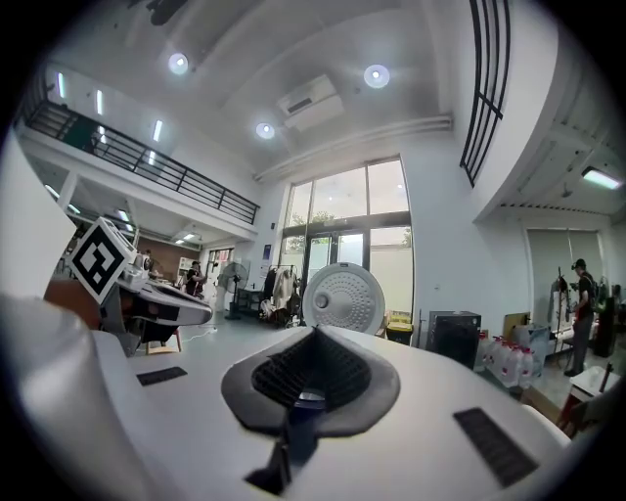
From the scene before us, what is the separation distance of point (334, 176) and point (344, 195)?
0.937m

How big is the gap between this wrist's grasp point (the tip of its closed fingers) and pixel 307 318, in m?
0.413

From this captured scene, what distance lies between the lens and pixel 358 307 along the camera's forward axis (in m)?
0.421

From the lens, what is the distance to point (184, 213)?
3182 millimetres

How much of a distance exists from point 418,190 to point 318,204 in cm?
276.9

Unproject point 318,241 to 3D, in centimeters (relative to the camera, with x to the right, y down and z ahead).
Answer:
(5.5, -37.7, 412.5)

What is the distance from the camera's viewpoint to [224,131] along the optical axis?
3678 millimetres

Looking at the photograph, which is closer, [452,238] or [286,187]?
[452,238]

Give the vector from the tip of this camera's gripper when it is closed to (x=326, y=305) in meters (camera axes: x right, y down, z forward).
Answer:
(0.039, 0.114, 0.366)

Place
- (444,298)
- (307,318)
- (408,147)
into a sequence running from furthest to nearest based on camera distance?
(408,147)
(444,298)
(307,318)

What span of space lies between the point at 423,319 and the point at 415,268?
95.5cm

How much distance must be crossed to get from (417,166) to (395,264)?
2.420 meters

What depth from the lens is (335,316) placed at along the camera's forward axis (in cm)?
44.5

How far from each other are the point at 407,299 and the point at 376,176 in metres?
3.213

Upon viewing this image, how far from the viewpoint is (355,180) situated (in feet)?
13.025

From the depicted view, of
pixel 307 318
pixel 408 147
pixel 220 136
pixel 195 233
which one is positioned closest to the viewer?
pixel 307 318

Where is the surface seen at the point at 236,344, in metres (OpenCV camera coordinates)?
(-1.340, 1.507, 2.088)

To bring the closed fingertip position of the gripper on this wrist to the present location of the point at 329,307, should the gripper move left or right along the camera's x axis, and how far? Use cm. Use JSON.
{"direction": "right", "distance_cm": 4.8}

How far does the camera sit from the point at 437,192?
98.33 inches

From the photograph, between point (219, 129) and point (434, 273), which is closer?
point (434, 273)

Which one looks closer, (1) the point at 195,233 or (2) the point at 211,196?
(2) the point at 211,196

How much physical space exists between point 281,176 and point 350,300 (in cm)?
574.8

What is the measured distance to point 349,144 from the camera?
11.542 ft

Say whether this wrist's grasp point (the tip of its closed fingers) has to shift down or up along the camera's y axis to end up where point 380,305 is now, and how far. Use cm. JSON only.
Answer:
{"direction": "down", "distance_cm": 9.1}

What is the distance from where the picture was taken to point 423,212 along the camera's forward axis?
2.626 metres

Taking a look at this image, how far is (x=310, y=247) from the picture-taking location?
13.874 feet

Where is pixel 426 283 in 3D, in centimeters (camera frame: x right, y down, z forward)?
(200.3, 51.7, 231.4)
